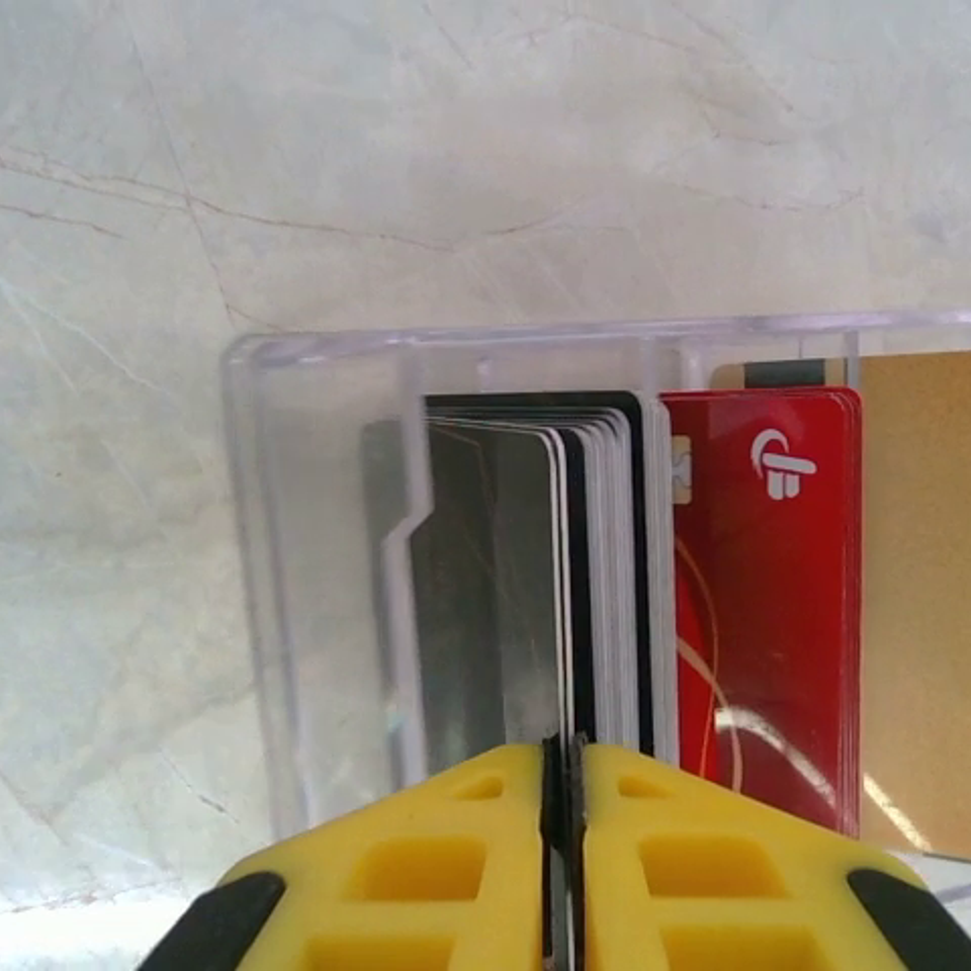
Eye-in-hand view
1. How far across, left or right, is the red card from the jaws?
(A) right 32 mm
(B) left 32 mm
A
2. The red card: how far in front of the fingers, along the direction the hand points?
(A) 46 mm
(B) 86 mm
A
